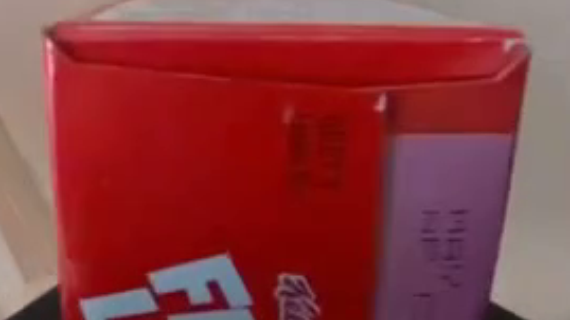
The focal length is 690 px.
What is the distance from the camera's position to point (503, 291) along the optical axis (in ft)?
0.720

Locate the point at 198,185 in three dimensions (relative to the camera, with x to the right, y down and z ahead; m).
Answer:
(-0.008, 0.002, 0.063)

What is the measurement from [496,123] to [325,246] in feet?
0.063

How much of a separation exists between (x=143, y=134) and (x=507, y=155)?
0.034 meters

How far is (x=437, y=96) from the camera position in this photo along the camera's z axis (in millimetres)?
63

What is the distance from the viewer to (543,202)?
0.213 m

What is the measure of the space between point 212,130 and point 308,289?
0.018 meters

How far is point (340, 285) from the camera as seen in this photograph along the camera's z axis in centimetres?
6.7

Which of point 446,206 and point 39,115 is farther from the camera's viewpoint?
point 39,115

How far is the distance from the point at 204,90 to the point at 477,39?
0.080ft

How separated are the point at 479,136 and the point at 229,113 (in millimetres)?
23

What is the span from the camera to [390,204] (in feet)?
0.215

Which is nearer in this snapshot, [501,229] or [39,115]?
[501,229]

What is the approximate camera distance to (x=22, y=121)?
18.4 centimetres

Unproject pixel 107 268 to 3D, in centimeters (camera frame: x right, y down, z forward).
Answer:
(-1.7, 1.0, 6.4)

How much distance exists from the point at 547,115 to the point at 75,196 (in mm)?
172

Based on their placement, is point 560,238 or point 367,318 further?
point 560,238

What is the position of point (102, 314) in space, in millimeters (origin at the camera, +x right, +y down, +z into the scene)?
(-18, 15, 66)

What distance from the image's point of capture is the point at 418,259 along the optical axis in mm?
68

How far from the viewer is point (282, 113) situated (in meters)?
0.061

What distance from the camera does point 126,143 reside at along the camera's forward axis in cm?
6.1
